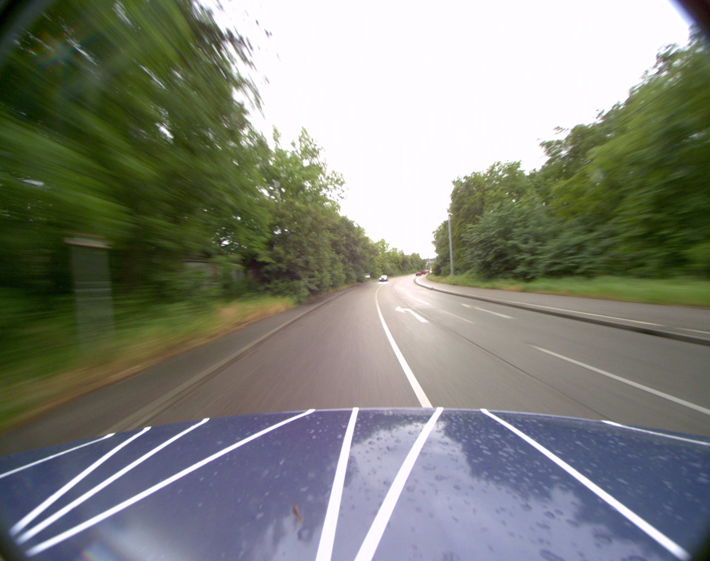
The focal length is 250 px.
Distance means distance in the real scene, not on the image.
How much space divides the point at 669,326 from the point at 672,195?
30.3 feet

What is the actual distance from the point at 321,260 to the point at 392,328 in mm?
12268

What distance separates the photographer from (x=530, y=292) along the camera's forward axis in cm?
1471

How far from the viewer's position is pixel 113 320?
17.3 ft

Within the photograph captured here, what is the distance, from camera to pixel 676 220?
11.0m

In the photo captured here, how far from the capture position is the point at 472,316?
33.3 ft

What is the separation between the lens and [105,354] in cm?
407

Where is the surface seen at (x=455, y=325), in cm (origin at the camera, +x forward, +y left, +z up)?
(856, -340, -145)

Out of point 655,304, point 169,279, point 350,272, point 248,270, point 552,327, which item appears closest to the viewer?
point 169,279

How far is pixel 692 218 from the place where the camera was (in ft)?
37.2

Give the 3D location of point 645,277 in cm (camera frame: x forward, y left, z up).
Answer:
(1199, -1391, 29)

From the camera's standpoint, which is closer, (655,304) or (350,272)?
(655,304)

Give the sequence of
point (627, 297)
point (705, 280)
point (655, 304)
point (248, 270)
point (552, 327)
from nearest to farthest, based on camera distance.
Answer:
point (552, 327)
point (655, 304)
point (627, 297)
point (705, 280)
point (248, 270)

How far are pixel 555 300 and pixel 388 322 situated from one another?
8.43m

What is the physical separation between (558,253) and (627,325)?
1088 centimetres

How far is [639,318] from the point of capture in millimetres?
7197

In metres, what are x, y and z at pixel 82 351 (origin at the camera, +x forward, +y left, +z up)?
(4.27, 4.70, -1.17)

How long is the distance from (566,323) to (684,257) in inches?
355

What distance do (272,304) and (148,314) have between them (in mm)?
5066

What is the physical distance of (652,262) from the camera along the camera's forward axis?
38.7 ft

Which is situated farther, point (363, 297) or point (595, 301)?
point (363, 297)

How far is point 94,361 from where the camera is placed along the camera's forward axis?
12.8 feet

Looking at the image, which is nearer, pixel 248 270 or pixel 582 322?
pixel 582 322
